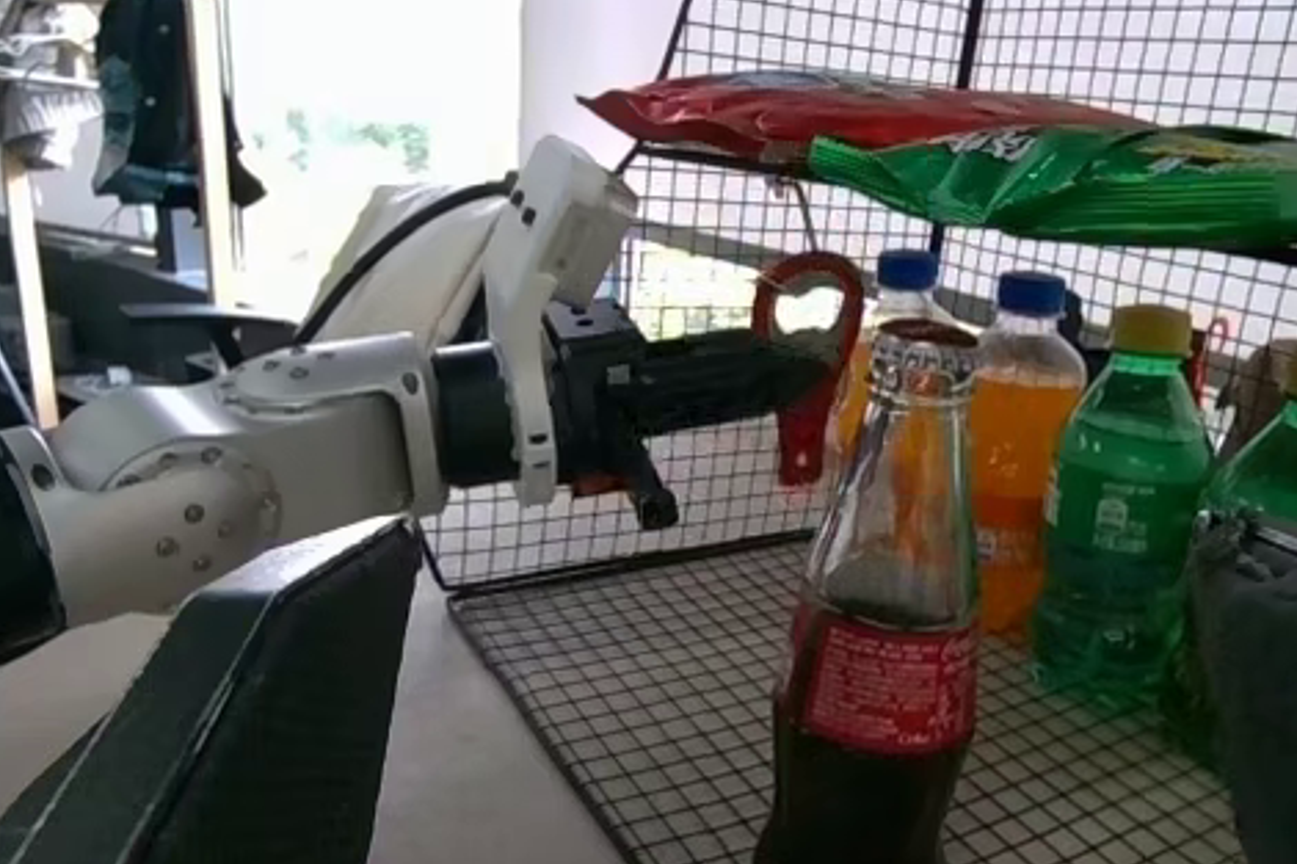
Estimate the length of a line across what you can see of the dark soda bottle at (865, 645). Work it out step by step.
Actual size: about 4.9 cm
Edge pixels: (792, 637), (973, 659)
Size in pixels = sqrt((973 - 792)^2 + (659 - 637)^2) = 182 px
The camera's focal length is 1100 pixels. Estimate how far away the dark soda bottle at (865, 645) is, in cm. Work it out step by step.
Depth = focal length * actual size / size in pixels = 1100 * 4.9 / 182 = 29.6 cm
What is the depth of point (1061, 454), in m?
0.430
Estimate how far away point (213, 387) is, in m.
0.330
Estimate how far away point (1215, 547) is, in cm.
9.6
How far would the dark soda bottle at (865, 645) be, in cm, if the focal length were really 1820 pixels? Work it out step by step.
Depth = focal length * actual size / size in pixels = 1820 * 4.9 / 182 = 49.0 cm
